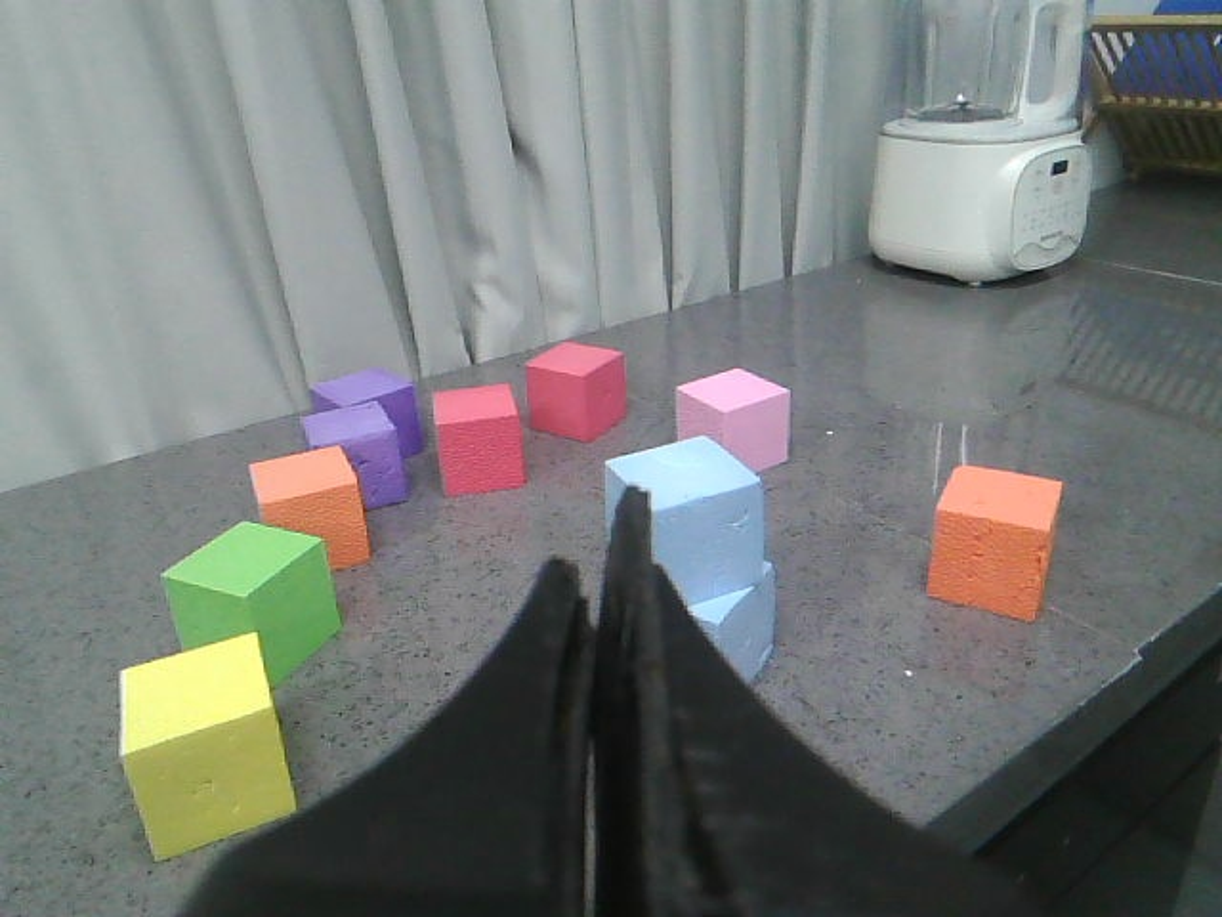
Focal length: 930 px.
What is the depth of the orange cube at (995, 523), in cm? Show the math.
Physical size: about 8.2 cm
Edge pixels: (980, 606), (1005, 470)
Size in pixels = sqrt((1005 - 980)^2 + (606 - 470)^2) = 138 px
Depth = focal length * physical size / size in pixels = 930 * 8.2 / 138 = 55.3 cm
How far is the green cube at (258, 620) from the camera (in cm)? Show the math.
Physical size: about 9.3 cm
Edge pixels: (235, 528), (274, 684)
Size in pixels = sqrt((274 - 235)^2 + (684 - 528)^2) = 161 px
Depth = focal length * physical size / size in pixels = 930 * 9.3 / 161 = 53.7 cm
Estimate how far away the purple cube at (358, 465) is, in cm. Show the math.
Physical size: about 7.7 cm
Edge pixels: (344, 408), (369, 506)
Size in pixels = sqrt((369 - 344)^2 + (506 - 408)^2) = 101 px
Depth = focal length * physical size / size in pixels = 930 * 7.7 / 101 = 70.9 cm
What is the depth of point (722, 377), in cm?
72.3
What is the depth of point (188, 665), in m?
0.435
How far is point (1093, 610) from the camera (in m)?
0.535
